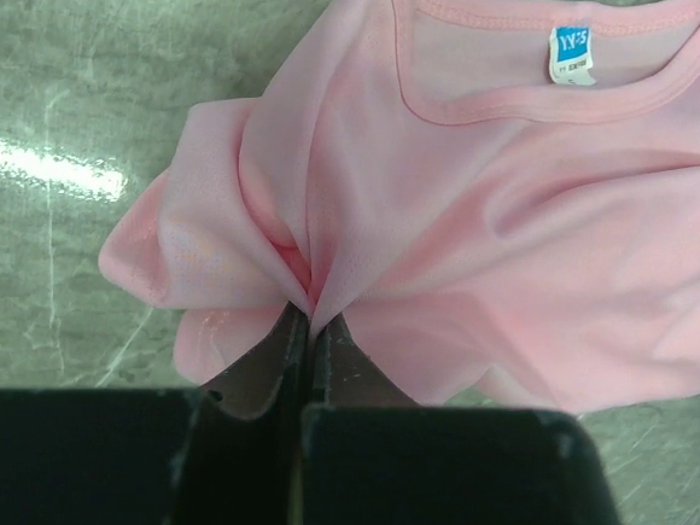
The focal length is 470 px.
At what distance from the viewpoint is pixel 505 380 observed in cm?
25.7

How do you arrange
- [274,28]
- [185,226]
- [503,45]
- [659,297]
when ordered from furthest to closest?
[659,297] > [503,45] > [274,28] > [185,226]

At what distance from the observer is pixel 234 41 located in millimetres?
175

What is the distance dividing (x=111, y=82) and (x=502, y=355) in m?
0.221

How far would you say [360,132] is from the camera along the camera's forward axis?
0.625 ft

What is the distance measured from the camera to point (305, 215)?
0.542 feet

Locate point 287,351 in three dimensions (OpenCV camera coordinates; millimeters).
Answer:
(-13, 19, 100)

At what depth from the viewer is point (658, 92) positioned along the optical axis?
23.0 cm

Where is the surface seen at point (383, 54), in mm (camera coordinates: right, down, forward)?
(13, -83, 187)

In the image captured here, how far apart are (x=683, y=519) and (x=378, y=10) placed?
52.2cm

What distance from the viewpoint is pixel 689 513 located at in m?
0.445

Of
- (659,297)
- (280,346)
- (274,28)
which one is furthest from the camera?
(659,297)

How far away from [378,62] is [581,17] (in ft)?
0.319

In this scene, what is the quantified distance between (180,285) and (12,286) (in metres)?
0.085

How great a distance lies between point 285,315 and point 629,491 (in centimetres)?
40.8

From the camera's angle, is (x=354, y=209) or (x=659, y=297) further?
(x=659, y=297)

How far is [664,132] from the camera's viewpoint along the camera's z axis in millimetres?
236

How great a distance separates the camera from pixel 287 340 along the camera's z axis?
10.6cm

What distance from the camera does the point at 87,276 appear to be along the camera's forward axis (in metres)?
0.195

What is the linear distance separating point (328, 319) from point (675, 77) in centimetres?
22.1

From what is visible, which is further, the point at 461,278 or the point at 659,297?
the point at 659,297

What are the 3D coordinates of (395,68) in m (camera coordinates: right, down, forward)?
(0.018, -0.079, 0.191)

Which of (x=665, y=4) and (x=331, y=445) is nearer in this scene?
(x=331, y=445)
